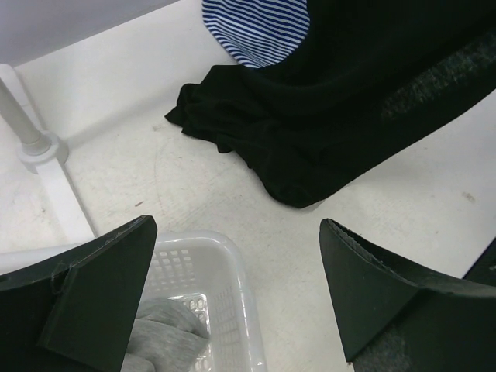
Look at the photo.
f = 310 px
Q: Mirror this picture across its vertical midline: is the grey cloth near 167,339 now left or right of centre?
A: right
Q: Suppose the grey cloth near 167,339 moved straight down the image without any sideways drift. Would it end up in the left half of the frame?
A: yes
